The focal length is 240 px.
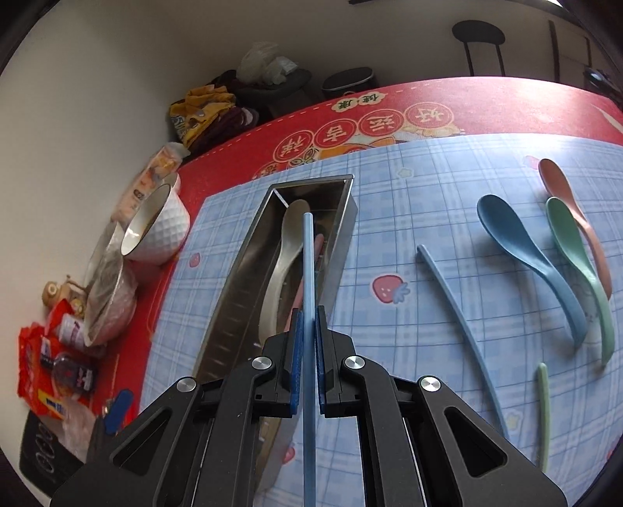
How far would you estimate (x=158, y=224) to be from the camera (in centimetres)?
30.4

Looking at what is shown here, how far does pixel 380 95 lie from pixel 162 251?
17.65 inches

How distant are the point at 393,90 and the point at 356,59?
2.399 feet

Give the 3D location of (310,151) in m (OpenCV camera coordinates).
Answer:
(0.005, -0.155, 0.325)

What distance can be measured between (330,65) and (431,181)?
999 mm

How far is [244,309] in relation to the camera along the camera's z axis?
219 millimetres

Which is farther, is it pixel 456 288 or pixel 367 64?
pixel 367 64

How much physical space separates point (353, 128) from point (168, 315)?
0.378 m

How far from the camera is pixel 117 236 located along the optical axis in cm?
42.5

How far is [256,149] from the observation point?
0.411 m

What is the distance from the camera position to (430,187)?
207mm

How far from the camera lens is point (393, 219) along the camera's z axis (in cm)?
20.9

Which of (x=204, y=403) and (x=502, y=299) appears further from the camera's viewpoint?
(x=502, y=299)

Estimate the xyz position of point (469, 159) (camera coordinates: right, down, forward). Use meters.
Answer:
(0.174, -0.107, 0.199)

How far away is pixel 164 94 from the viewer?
0.675 meters

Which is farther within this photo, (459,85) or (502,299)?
(459,85)

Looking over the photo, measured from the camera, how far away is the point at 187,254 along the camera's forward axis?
13.48 inches

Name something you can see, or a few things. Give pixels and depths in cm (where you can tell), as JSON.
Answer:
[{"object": "blue checked mat", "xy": [448, 273], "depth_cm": 16.3}, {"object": "green spoon", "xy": [576, 265]}, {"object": "blue spoon", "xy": [522, 250]}, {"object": "pink spoon", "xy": [565, 195]}, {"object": "blue chopstick", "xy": [308, 254], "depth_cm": 14.4}]
